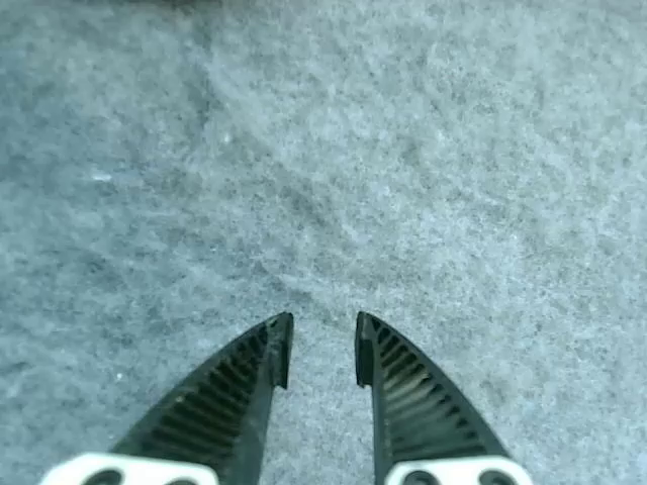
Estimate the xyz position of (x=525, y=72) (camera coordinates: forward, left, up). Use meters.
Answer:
(0.181, -0.075, 0.068)

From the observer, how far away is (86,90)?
132 mm

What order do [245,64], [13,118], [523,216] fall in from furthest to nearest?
[523,216]
[245,64]
[13,118]

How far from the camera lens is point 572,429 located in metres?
0.16

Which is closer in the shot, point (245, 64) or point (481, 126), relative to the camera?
point (245, 64)

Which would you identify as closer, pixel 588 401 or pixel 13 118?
pixel 13 118

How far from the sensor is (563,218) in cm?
17.5

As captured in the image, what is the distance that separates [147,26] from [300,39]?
0.158 ft

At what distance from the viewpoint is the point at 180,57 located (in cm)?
14.1

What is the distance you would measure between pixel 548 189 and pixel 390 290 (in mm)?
77

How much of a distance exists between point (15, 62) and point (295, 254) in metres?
0.10

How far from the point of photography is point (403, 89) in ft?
0.54

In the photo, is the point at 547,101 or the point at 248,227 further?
the point at 547,101

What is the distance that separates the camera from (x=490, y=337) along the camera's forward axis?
0.519 ft

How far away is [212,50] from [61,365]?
102mm

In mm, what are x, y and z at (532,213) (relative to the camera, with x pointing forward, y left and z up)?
(171, -74, 11)

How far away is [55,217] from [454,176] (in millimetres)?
127

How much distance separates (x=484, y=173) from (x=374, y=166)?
1.71 inches

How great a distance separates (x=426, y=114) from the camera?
0.16m

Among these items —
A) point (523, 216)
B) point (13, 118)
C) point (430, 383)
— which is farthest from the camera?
point (523, 216)

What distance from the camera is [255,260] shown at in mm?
139

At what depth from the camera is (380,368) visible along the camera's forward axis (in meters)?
0.10

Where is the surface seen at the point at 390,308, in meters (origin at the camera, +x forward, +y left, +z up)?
(0.149, -0.018, -0.021)
